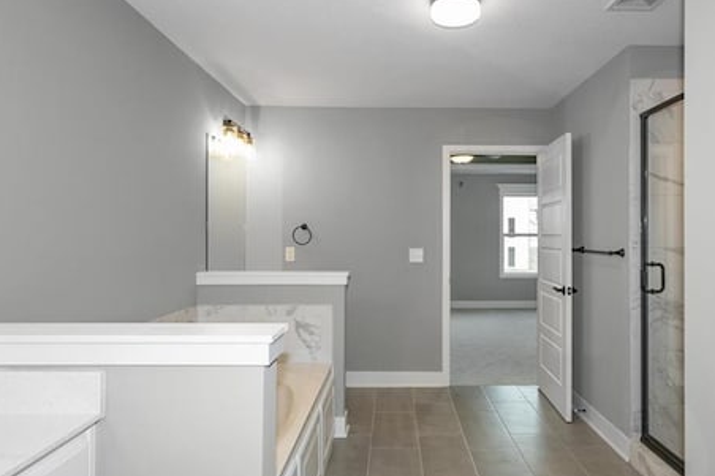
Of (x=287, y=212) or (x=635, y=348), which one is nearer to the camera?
(x=635, y=348)

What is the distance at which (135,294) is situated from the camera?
2743 millimetres

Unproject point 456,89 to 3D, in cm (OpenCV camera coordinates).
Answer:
(76, -113, 392)

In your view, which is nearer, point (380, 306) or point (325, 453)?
point (325, 453)

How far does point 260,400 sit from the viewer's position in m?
1.39

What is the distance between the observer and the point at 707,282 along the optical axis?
1.26m

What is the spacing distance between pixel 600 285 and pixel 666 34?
1.61 metres

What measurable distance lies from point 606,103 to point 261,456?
3040 millimetres

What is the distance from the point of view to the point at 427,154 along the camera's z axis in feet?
14.9

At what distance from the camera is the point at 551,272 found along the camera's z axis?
12.9 ft

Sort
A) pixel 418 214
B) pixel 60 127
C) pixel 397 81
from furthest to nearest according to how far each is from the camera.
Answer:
pixel 418 214, pixel 397 81, pixel 60 127

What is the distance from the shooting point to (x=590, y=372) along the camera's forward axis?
3.60 metres

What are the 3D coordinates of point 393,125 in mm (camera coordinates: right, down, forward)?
(319, -976, 4546)

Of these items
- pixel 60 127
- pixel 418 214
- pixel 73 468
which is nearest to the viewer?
pixel 73 468

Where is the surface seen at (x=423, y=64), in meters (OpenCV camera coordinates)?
(0.43, -1.13, 3.37)

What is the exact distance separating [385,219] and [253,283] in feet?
5.23

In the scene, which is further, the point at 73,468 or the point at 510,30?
the point at 510,30

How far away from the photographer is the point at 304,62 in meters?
3.39

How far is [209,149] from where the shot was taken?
12.2 feet

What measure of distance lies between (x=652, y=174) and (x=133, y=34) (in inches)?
113

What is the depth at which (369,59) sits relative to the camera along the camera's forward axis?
10.8 feet

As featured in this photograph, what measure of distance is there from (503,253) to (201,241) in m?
6.61

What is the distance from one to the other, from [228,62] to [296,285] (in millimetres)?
1493
